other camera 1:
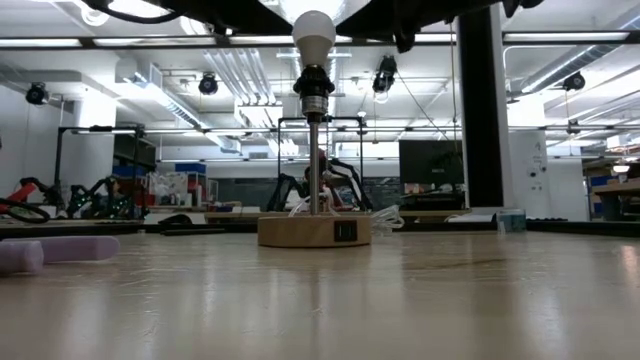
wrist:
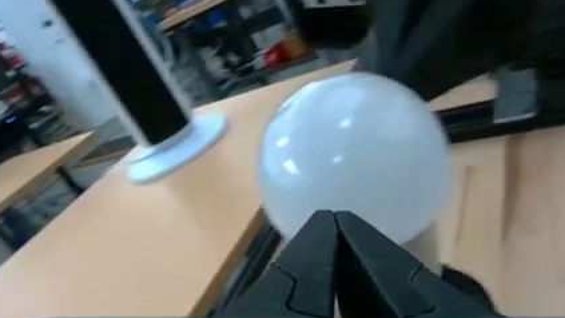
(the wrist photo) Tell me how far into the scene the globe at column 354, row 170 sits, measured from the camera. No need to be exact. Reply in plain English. Maybe 116 mm.
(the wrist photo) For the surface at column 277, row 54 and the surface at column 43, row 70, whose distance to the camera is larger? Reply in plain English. The surface at column 43, row 70, I'd say.
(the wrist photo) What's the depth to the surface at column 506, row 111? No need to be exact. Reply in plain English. About 569 mm.
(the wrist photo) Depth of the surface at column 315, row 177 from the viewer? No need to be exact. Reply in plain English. It's roughly 118 mm from the lens.
